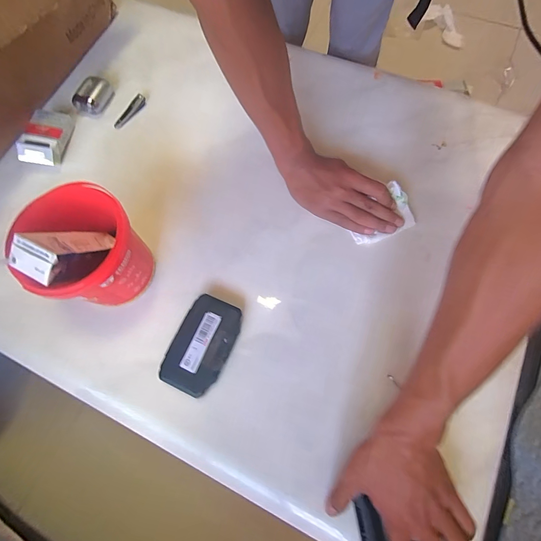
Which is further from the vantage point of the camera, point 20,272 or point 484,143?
point 484,143

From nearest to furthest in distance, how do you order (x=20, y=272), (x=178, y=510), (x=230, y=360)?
(x=20, y=272), (x=230, y=360), (x=178, y=510)

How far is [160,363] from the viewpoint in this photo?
0.409 m

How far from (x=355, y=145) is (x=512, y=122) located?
0.815 feet

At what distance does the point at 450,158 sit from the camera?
496 mm

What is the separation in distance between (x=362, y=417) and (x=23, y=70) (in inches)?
30.08

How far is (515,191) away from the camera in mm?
211

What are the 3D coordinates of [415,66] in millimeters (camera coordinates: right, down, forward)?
(594, -836, 1261)

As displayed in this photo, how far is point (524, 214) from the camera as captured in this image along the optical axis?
0.682 feet

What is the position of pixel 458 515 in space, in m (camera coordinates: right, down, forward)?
(0.186, 0.242, 0.305)

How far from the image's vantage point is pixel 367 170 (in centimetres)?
51.4

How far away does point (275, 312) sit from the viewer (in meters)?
0.439

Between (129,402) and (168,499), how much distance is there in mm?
587

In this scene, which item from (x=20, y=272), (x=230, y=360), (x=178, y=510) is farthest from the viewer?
(x=178, y=510)

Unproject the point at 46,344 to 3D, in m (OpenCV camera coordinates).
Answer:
(-0.305, 0.100, 0.420)

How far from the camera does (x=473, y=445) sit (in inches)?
14.97

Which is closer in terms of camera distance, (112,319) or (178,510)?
(112,319)

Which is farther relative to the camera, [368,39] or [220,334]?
[368,39]

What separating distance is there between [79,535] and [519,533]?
3.056 feet

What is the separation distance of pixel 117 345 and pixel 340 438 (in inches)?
12.32

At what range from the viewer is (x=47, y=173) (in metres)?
0.529

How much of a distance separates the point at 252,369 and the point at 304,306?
0.111 metres

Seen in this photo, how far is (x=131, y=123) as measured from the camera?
54.7 cm
